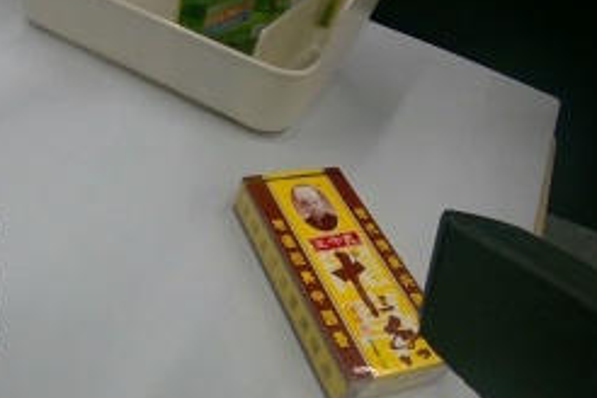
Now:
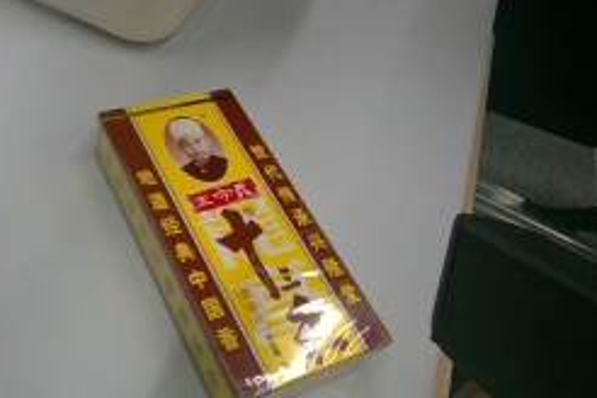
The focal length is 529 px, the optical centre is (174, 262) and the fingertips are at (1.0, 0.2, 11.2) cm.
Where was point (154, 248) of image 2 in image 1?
[282, 275]
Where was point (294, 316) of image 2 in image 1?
[390, 330]
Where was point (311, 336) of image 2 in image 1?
[403, 345]
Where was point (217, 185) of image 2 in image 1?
[330, 234]
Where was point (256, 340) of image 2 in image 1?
[361, 343]
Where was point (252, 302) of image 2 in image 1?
[358, 316]
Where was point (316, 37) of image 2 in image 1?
[403, 132]
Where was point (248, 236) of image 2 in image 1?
[354, 271]
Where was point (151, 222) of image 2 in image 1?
[282, 255]
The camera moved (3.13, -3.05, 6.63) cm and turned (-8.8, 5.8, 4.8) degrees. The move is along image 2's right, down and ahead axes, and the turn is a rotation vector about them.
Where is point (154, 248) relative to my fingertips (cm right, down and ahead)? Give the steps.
Match in image 1: (282, 275)
Lens distortion: small
Corrected for the turn = (282, 275) rotated by (8.8, -5.8, -4.8) degrees = (225, 187)
Disparity in x = 225 − 154 = 71 px
Pixels from centre = 225 − 174 = 51 px
Depth = (focal length × move right − pixels from centre × move ahead) ÷ disparity = (529 × 3.13 − 51 × 6.63) ÷ 71 = (1655.77 − 338.13) ÷ 71 = 1317.64 ÷ 71 = 18.6 cm
Right of the camera = (x − centre x) × depth ÷ focal length = (154 − 174) × 18.6 ÷ 529 = -0.7 cm
Down from the camera = (y − centre y) × depth ÷ focal length = (248 − 262) × 18.6 ÷ 529 = -0.5 cm
From the fingertips = (right, down, depth) − fingertips = (-0.7, -0.5, 18.6) − (1.0, 0.2, 11.2) = (-1.7, -0.7, 7.4) cm
Between the fingers? no
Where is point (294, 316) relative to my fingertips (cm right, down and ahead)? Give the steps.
Match in image 1: (390, 330)
Lens distortion: small
Corrected for the turn = (390, 330) rotated by (8.8, -5.8, -4.8) degrees = (330, 232)
Disparity in y = 232 − 316 = -84 px
Pixels from centre = 232 − 262 = -30 px
Depth = (focal length × move down − pixels from centre × move ahead) ÷ disparity = (529 × (-3.05) − (-30) × 6.63) ÷ (-84) = (-1613.45 − (-198.9)) ÷ (-84) = -1414.55 ÷ (-84) = 16.8 cm
Right of the camera = (x − centre x) × depth ÷ focal length = (294 − 174) × 16.8 ÷ 529 = 3.8 cm
Down from the camera = (y − centre y) × depth ÷ focal length = (316 − 262) × 16.8 ÷ 529 = 1.7 cm
From the fingertips = (right, down, depth) − fingertips = (3.8, 1.7, 16.8) − (1.0, 0.2, 11.2) = (2.8, 1.5, 5.6) cm
Between the fingers? no
